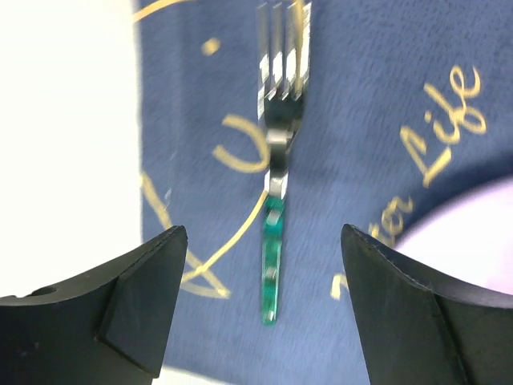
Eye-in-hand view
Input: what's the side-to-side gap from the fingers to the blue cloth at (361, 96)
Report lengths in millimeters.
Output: right: 48 mm
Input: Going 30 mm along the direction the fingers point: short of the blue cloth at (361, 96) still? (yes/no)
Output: yes
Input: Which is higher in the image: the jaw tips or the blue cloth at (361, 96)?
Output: the blue cloth at (361, 96)
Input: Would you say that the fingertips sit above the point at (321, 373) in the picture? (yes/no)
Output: yes
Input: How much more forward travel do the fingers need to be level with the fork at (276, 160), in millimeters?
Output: about 48 mm
